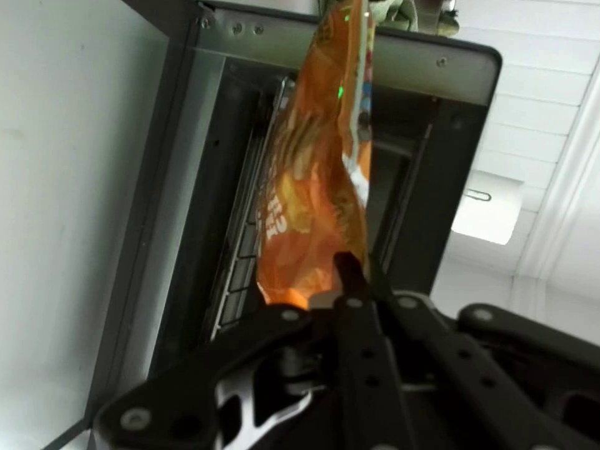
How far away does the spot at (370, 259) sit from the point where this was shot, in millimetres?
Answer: The spot at (370, 259) sits about 159 mm away.
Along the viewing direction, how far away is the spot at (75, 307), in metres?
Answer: 0.24 m or so.
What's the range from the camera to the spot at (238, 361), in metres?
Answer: 0.10 m.
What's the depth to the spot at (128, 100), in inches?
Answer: Roughly 9 in from the viewpoint.
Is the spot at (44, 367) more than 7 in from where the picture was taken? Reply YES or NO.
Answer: YES
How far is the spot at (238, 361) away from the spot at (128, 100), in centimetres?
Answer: Close to 18 cm.
